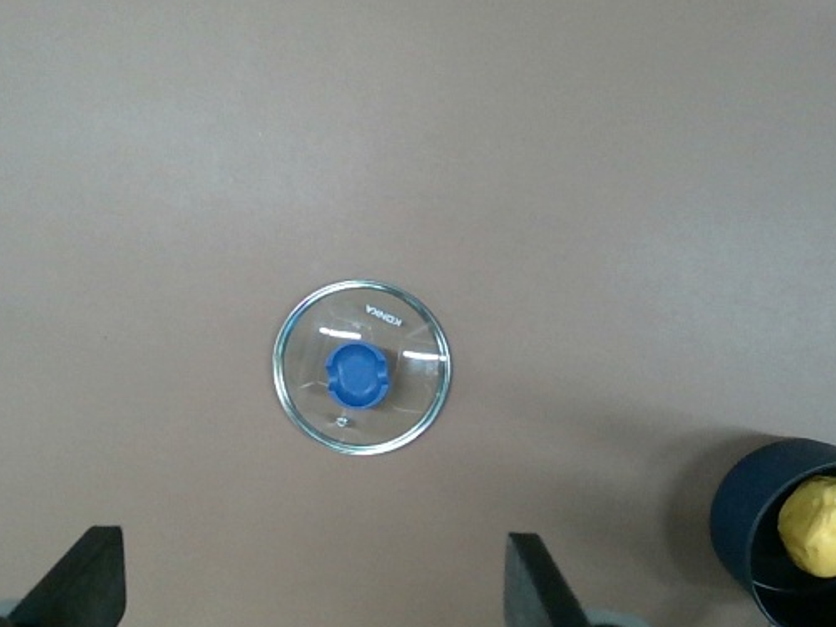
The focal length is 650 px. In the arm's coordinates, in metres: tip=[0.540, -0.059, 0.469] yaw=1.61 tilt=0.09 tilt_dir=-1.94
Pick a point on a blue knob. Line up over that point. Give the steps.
Blue knob: at (356, 367)
Going straight down, the gripper lands at: (382, 368)
Gap right in the picture: about -0.023 m
Gap up in the picture: about 0.002 m
Picture right, in the arm's axes = (cos(yaw), sin(yaw)) = (cos(1.61), sin(1.61)) = (-0.039, 0.999)
Picture up, in the arm's axes = (-sin(yaw), cos(yaw)) = (-0.999, -0.039)
Move = gap right * picture right + gap up * picture up = -0.023 * (-0.039, 0.999) + 0.002 * (-0.999, -0.039) = (-0.001, -0.023) m
New position = tip + move = (0.540, -0.059) + (-0.001, -0.023) = (0.539, -0.082) m
Distance to move = sqrt((-0.001)^2 + (-0.023)^2) = 0.023 m
Lined up already (within 0.02 m)? 0.023 >= 0.02, so no
